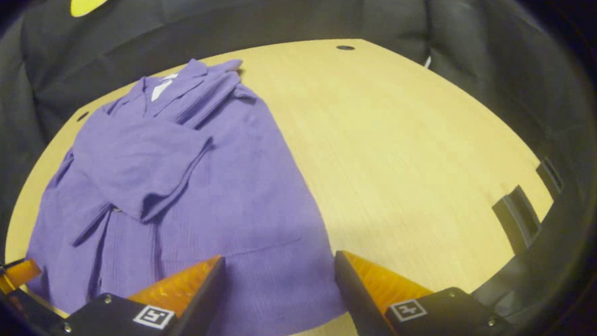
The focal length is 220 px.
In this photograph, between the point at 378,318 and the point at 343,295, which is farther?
the point at 343,295

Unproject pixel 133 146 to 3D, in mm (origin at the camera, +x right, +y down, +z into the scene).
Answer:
(-206, -33, 211)

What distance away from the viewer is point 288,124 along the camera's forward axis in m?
0.256

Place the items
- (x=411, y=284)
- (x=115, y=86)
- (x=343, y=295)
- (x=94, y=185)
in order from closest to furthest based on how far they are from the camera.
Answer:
(x=411, y=284)
(x=343, y=295)
(x=94, y=185)
(x=115, y=86)

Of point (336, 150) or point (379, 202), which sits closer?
point (379, 202)

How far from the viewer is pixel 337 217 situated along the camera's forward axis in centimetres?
16.5

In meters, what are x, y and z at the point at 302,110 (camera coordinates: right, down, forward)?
(0.006, -0.086, 0.276)

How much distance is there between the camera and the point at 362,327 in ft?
0.248

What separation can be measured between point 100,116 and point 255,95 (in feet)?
1.368

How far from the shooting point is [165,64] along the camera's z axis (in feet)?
1.750

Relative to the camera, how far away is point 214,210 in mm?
163

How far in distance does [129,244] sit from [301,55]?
54.0cm

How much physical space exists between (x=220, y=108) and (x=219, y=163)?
124 millimetres

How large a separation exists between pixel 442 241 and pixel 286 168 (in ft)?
0.518

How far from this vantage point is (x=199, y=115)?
254 mm

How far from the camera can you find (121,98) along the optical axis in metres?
0.389

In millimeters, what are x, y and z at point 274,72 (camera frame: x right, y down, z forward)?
(-44, -216, 389)

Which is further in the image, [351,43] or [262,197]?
[351,43]

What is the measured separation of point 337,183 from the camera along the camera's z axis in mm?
190

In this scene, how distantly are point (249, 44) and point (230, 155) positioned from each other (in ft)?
1.858

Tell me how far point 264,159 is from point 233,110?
0.385 feet

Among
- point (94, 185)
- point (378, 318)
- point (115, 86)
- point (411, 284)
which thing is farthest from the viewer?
point (115, 86)

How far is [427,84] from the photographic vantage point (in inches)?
13.22
